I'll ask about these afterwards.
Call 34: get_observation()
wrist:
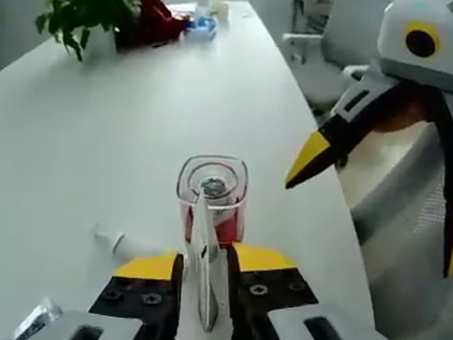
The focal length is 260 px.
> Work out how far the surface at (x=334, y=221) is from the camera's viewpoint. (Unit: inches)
12.5 in, roughly.
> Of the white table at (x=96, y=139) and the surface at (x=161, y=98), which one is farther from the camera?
The surface at (x=161, y=98) is further.
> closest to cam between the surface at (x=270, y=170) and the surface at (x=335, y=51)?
That's the surface at (x=270, y=170).
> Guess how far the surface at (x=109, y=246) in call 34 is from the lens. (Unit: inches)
10.3 in from the camera.
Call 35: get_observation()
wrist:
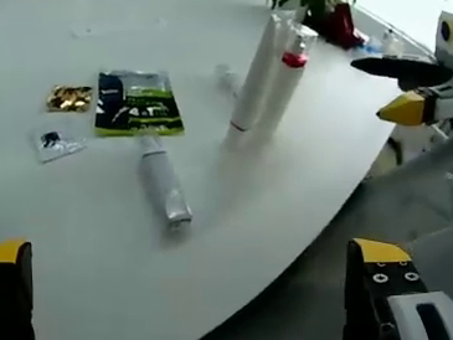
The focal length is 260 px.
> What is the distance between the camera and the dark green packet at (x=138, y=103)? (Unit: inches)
The depth is 14.0 in.
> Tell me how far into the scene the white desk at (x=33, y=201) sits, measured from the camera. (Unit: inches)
The camera is 8.5 in from the white desk at (x=33, y=201).
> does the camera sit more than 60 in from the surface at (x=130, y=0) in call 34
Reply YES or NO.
NO.
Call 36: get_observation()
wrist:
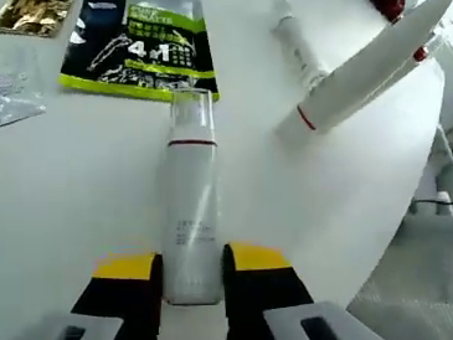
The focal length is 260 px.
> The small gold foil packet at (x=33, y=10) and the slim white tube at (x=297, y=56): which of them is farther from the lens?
The slim white tube is further away.
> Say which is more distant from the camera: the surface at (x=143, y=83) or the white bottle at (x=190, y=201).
My answer is the surface at (x=143, y=83).
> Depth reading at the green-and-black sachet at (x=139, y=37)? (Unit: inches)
Its depth is about 7.2 in.
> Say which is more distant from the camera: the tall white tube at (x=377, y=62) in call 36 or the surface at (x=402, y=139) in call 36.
The surface at (x=402, y=139) in call 36 sits farther back.
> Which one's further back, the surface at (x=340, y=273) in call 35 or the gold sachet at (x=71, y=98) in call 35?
The gold sachet at (x=71, y=98) in call 35 sits farther back.
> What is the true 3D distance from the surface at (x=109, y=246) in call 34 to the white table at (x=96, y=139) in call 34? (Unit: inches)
I'd say 9.9 in.
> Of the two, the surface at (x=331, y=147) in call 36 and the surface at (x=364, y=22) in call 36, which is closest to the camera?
The surface at (x=331, y=147) in call 36 is in front.
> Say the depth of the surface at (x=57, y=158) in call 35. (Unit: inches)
About 10.1 in.
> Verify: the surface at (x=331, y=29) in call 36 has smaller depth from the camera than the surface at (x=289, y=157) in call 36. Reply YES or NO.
NO.
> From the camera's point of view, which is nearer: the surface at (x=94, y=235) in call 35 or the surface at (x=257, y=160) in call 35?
That would be the surface at (x=94, y=235) in call 35.
